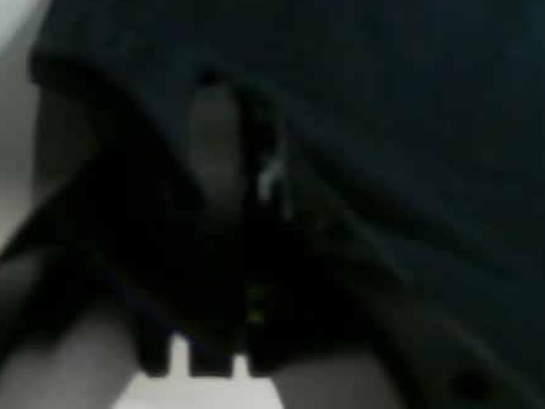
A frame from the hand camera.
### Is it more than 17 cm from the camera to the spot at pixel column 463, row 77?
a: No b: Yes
b

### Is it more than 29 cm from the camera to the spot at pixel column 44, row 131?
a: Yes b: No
b

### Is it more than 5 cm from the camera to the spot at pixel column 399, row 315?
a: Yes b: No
a

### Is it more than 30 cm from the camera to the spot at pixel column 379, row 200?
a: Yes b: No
b

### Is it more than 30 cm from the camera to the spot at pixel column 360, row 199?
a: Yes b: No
b

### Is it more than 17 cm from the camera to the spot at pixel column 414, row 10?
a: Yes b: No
a

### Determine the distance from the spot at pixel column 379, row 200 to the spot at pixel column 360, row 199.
0.6 cm

